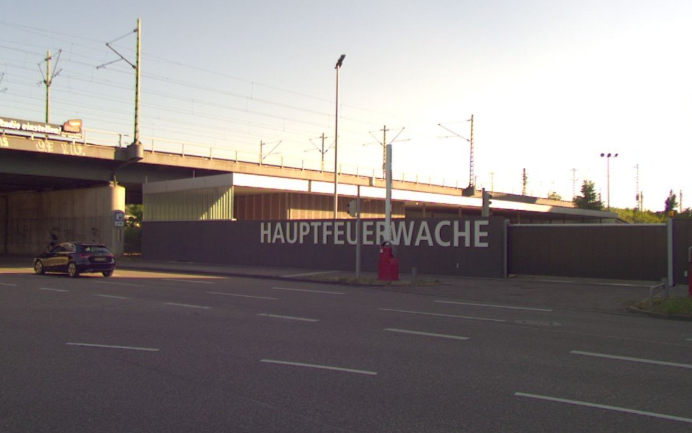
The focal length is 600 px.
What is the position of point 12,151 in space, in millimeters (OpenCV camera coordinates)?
(-18988, -3614, 31943)

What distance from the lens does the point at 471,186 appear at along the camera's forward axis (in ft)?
229

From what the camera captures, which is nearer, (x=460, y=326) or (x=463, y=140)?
(x=460, y=326)

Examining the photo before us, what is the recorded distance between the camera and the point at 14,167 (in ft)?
111

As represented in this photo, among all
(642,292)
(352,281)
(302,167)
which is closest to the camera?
(642,292)

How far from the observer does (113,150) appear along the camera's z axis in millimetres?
36931

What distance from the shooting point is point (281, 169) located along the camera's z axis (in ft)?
157

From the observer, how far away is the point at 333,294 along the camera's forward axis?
61.0 feet

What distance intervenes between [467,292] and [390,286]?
2.77m

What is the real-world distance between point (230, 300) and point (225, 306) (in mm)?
1506

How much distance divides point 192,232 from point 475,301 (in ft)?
68.1

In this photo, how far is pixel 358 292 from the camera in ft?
64.9

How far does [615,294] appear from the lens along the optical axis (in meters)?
18.7

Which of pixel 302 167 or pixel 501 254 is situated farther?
pixel 302 167

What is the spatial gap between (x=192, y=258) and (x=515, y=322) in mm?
24616

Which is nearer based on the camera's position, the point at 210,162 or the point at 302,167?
the point at 210,162

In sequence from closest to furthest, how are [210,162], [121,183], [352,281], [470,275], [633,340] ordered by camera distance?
[633,340], [352,281], [470,275], [121,183], [210,162]

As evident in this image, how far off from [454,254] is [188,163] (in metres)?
22.9

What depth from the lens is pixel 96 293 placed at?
54.7 ft

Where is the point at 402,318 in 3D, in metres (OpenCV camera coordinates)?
(1.16, 2.06, 12.69)

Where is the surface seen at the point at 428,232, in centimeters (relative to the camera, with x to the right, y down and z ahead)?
(338, 67, 2571)

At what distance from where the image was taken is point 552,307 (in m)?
15.9

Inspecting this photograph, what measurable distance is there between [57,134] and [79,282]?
15.9m
